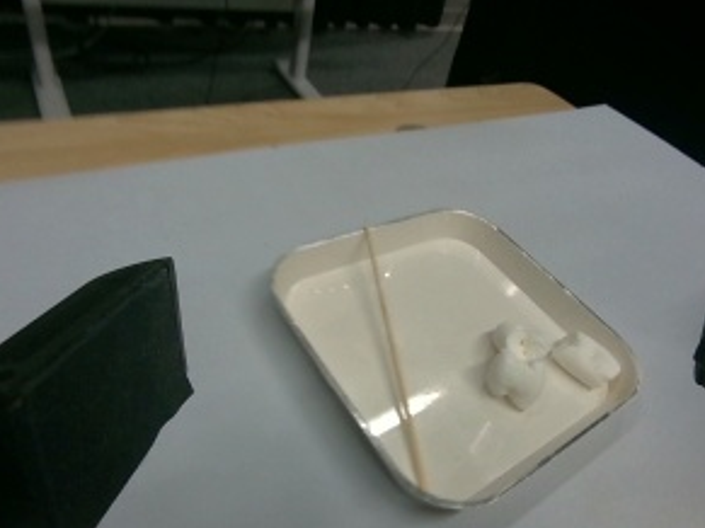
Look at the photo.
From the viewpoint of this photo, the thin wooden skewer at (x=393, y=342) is 26.3 centimeters away.
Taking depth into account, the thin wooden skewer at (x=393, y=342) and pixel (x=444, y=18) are 280.7 centimeters apart.
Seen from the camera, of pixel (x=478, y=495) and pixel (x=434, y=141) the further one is pixel (x=434, y=141).
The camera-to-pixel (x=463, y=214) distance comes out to 32.6 centimeters.
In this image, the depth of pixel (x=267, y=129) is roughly 43.5 centimeters.
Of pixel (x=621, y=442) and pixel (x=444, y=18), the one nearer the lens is pixel (x=621, y=442).
